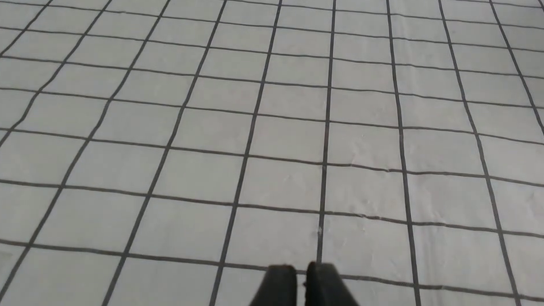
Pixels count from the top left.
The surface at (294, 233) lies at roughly 27 centimetres from the camera.
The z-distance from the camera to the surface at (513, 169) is 32 centimetres.
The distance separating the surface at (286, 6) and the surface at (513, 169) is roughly 24 centimetres.
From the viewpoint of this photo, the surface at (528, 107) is 37 centimetres away.
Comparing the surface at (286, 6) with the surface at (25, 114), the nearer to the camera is the surface at (25, 114).
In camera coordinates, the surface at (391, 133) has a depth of 34 centimetres.
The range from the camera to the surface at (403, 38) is 43 centimetres.
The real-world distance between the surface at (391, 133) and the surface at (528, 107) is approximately 11 centimetres.
